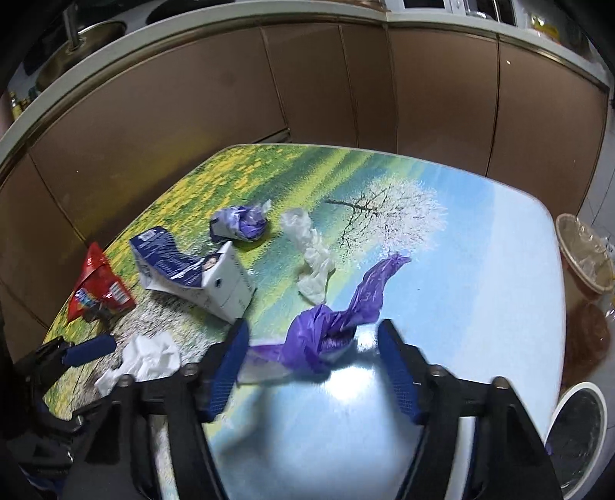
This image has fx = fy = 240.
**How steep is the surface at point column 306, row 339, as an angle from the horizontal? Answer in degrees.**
24

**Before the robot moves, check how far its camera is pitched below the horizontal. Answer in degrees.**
45

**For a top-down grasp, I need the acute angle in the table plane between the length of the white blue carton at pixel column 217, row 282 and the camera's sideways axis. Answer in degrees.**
27

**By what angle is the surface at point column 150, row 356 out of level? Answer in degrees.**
37

